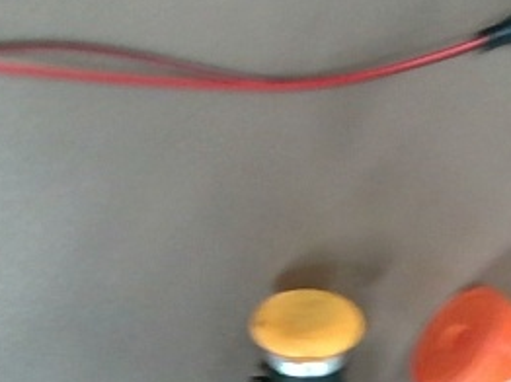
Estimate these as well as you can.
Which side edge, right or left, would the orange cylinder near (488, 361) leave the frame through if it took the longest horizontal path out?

left

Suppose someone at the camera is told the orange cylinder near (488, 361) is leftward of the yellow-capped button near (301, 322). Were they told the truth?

no

